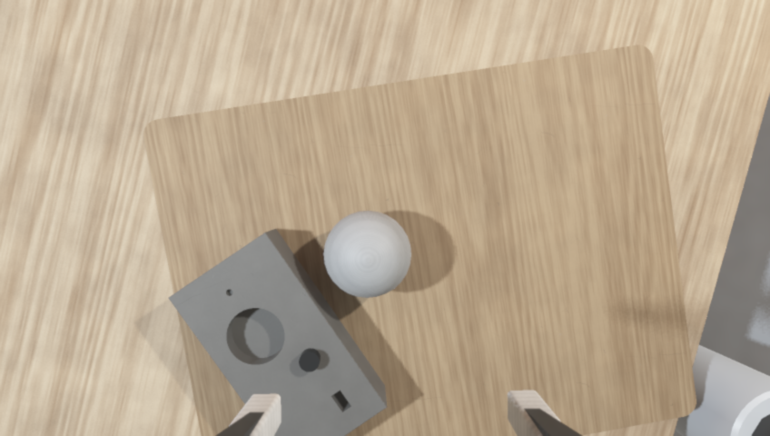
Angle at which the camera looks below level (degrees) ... 86
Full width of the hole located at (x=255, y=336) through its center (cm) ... 4
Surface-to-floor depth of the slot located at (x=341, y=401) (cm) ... 1
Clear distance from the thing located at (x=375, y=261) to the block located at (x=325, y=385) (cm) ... 2
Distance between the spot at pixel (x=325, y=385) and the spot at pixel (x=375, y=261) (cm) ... 10
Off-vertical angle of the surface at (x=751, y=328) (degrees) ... 0
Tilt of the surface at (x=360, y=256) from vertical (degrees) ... 80
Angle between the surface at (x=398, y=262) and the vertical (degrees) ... 48
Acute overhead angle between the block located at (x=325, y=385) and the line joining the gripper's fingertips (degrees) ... 57
